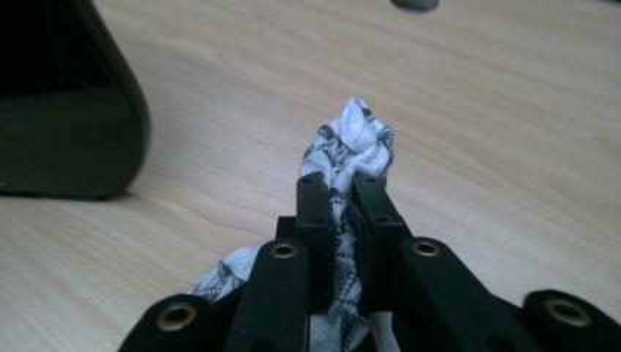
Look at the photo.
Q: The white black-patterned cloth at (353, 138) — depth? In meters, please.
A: 0.122 m.
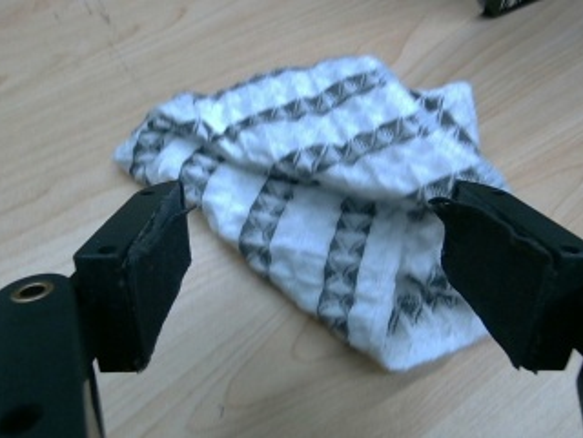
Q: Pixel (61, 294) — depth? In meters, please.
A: 0.070 m.
